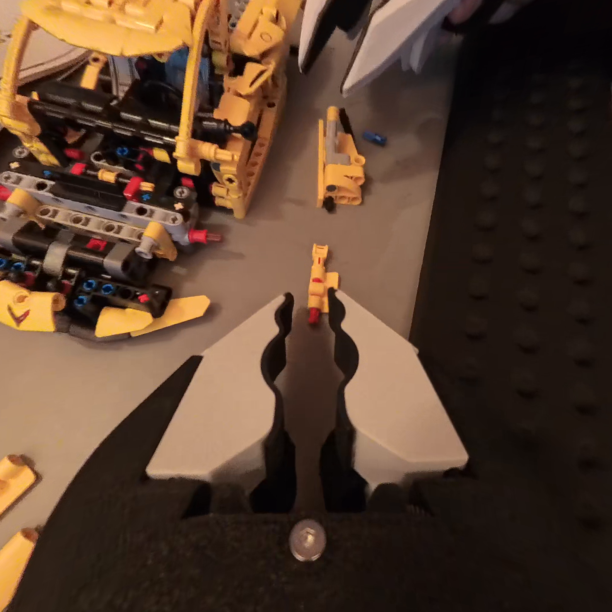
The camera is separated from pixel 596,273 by 15.3 centimetres.
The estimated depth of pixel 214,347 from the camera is 9.8 centimetres.
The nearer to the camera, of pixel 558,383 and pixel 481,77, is pixel 558,383.
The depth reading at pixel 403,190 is 20.2 centimetres.
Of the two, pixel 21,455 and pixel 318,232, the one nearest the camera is pixel 21,455.
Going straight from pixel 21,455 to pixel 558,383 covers 23.3 centimetres.
